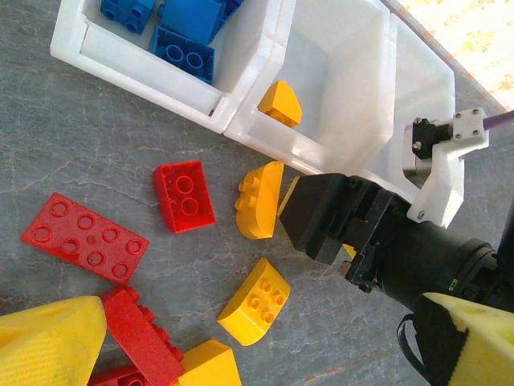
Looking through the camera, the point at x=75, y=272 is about 0.197 metres away.
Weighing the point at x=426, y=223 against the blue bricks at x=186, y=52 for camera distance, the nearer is the point at x=426, y=223.
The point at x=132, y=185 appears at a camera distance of 0.226 metres.
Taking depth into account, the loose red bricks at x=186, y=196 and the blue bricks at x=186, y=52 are 0.115 metres apart.
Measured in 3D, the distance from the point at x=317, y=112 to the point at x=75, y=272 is 0.268 metres.
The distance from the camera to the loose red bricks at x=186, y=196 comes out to 0.225 metres.
